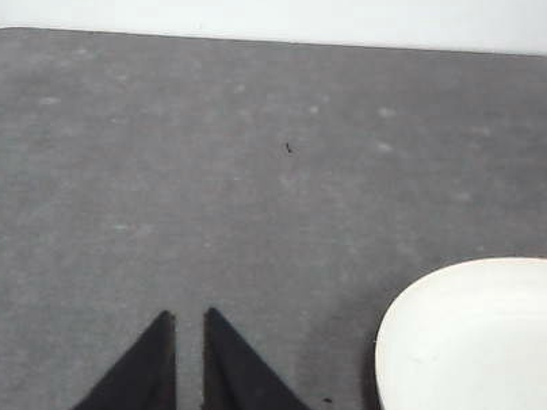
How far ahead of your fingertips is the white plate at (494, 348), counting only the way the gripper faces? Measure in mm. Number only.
153
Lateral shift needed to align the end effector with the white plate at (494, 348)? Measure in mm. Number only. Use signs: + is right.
150
